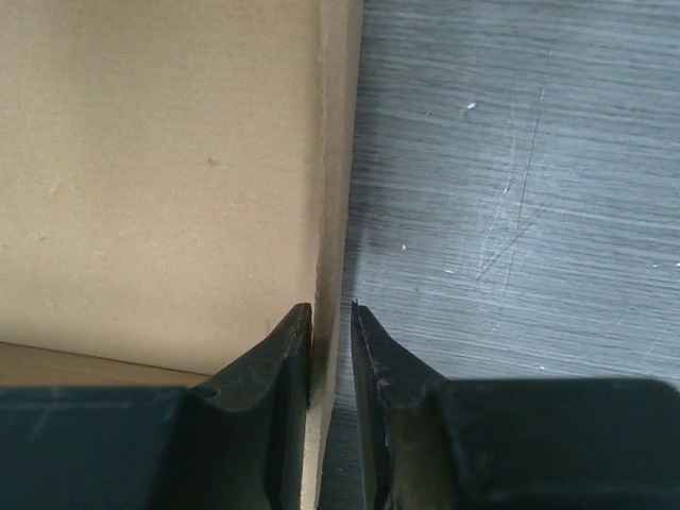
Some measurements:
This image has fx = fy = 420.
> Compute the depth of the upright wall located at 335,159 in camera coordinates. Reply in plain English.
The camera is separated from the upright wall located at 335,159 by 0.142 meters.
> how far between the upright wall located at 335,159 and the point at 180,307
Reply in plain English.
The estimated distance from the point at 180,307 to the upright wall located at 335,159 is 0.110 meters.
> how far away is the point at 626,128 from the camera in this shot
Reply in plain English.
In this image, the depth of the point at 626,128 is roughly 0.138 meters.
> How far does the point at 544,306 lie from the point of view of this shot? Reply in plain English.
The point at 544,306 has a depth from the camera of 0.173 meters.
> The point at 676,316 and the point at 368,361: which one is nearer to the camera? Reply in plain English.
The nearer to the camera, of the point at 676,316 and the point at 368,361, is the point at 368,361.
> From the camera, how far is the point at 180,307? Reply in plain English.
The estimated depth of the point at 180,307 from the camera is 0.200 meters.
